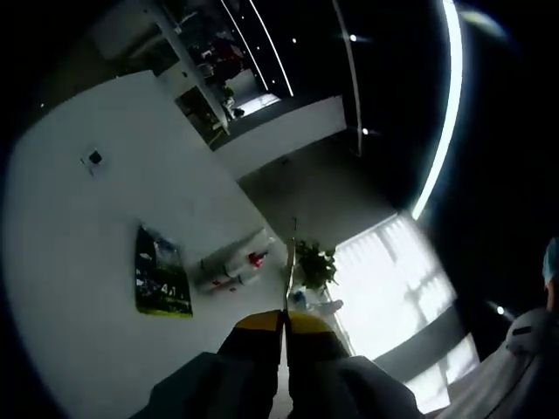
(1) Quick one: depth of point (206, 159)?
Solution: The depth is 30.2 in.
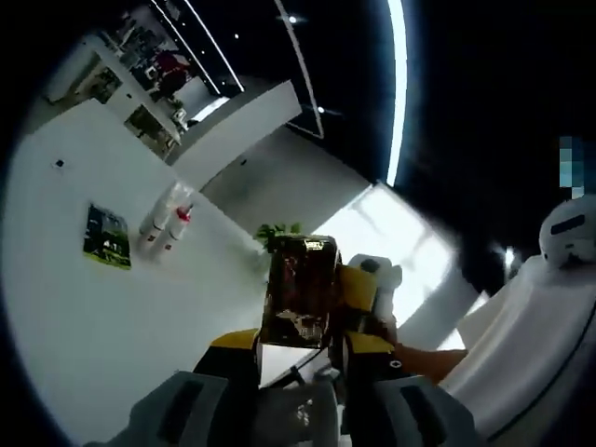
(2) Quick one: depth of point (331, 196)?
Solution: The depth is 113.3 in.
